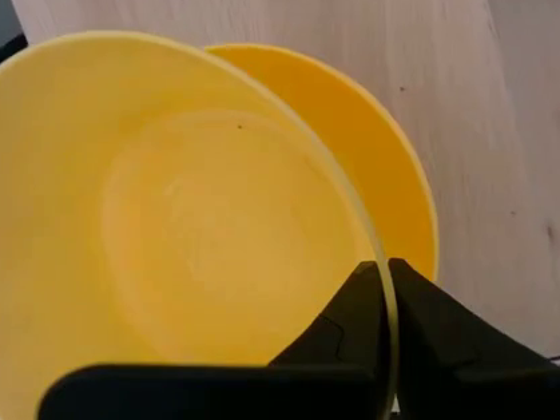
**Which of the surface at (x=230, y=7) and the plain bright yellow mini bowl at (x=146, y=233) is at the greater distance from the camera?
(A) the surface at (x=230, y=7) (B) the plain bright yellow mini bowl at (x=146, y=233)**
(A)

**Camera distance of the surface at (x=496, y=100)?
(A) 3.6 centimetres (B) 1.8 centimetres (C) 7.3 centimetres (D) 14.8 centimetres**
(D)

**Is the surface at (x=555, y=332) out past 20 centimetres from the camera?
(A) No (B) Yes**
(A)

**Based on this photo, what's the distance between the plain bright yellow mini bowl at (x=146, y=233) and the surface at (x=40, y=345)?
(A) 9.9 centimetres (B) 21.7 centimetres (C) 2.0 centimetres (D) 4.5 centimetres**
(D)

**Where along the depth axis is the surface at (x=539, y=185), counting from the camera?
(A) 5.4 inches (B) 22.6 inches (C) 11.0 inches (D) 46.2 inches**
(C)

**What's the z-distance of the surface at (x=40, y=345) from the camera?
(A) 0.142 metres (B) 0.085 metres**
(A)

